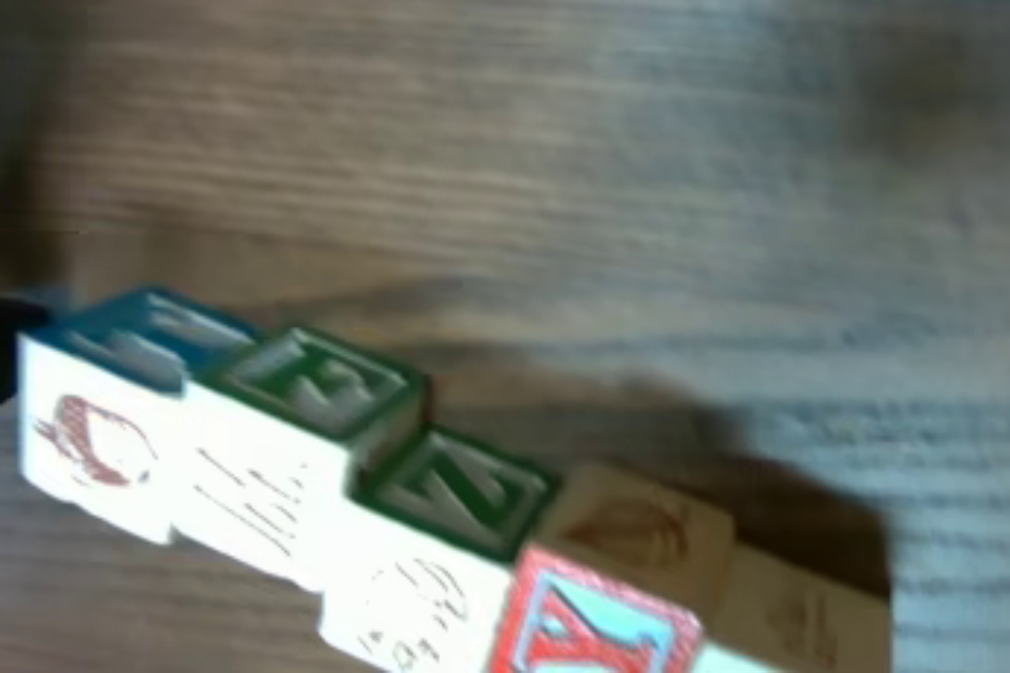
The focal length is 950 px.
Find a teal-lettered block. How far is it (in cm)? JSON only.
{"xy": [303, 411], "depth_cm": 15.3}
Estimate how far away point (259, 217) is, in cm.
16.9
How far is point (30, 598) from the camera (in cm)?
22.7
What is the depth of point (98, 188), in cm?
17.6
